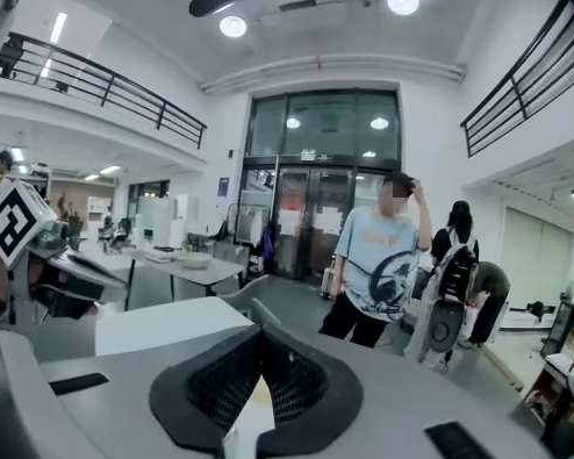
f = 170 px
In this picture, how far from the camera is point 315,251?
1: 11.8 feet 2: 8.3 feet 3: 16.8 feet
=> 1
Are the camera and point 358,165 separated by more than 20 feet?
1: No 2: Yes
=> 1
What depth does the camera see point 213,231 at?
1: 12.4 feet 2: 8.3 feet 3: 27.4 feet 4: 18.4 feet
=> 1
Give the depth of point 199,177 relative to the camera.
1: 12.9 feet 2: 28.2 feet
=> 1
